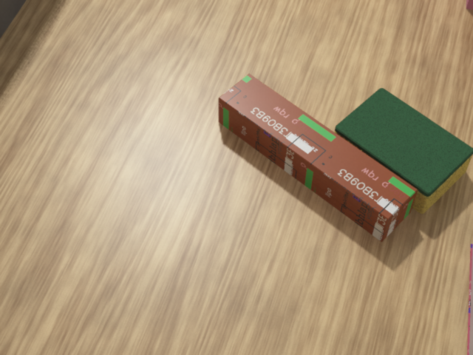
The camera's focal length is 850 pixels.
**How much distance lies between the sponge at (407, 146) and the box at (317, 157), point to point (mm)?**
The distance is about 84 mm.

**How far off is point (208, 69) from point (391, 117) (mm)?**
About 197 mm apart.

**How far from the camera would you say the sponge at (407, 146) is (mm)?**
770 mm from the camera.

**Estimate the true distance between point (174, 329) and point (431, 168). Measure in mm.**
Best guess: 268 mm.

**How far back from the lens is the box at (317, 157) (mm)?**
758 mm or so.

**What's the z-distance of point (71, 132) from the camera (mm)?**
About 819 mm.

